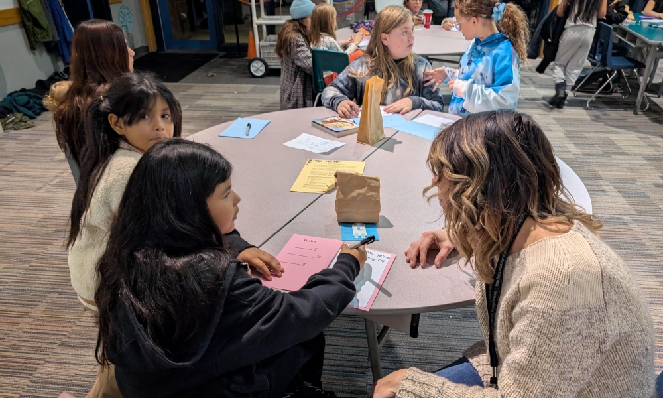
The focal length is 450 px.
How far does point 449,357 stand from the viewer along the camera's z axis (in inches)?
75.5

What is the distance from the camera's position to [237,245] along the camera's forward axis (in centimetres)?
130

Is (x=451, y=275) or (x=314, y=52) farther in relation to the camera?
(x=314, y=52)

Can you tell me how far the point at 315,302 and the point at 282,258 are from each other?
0.28 metres

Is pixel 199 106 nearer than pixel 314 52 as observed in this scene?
No

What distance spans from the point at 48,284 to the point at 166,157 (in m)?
1.79

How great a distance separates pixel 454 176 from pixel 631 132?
4036 mm

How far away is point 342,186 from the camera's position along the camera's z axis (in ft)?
4.62

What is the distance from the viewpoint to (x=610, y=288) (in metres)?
0.83

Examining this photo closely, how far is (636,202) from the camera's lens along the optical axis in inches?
118

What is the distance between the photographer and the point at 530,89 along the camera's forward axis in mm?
5273

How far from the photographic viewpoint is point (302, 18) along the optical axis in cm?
366

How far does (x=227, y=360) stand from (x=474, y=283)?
2.19ft

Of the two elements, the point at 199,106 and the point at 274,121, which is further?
the point at 199,106

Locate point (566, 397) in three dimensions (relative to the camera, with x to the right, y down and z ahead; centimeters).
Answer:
(44, 37, 84)

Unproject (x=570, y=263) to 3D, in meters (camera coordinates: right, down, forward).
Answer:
(0.44, 0.12, 0.83)

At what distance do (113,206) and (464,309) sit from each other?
161 cm

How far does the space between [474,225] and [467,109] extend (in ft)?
5.18

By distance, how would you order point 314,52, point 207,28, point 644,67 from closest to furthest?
point 314,52 < point 644,67 < point 207,28

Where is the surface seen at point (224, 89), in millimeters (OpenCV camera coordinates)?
(-1275, -1298, 5375)

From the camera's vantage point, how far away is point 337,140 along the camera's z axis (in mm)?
2146

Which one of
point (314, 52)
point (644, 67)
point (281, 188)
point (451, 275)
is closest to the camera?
point (451, 275)

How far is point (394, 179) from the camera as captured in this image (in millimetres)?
1762
